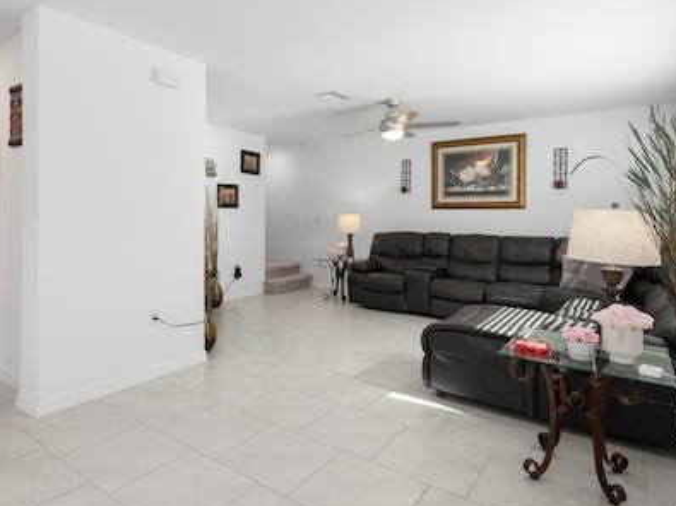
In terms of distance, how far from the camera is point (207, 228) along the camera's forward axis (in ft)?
16.8

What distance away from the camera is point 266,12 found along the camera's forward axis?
267cm

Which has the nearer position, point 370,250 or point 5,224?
point 5,224

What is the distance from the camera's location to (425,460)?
238cm

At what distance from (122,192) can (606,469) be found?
3291mm

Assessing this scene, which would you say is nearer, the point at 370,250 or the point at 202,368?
the point at 202,368

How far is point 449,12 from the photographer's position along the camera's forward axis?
273cm

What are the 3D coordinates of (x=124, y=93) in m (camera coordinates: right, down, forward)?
(-1.53, -1.14, 2.97)

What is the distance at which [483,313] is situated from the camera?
11.8ft

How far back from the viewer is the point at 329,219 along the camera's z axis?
25.6ft

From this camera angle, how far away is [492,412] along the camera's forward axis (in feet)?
9.84

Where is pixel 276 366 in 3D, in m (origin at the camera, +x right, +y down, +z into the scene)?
(-0.53, 0.92, 3.71)

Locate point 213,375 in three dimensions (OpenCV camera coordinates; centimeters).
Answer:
(-99, 94, 346)

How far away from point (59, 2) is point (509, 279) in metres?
5.36

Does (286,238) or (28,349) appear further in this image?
(286,238)

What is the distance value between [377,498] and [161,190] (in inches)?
99.5

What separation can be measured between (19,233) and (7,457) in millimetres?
1494

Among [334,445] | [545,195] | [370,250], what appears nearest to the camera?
[334,445]

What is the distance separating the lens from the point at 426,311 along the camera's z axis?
5.79 meters

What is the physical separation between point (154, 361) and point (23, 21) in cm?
252

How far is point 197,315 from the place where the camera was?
375 centimetres

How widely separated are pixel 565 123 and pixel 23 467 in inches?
250

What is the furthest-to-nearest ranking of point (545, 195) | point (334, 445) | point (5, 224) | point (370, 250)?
point (370, 250) → point (545, 195) → point (5, 224) → point (334, 445)
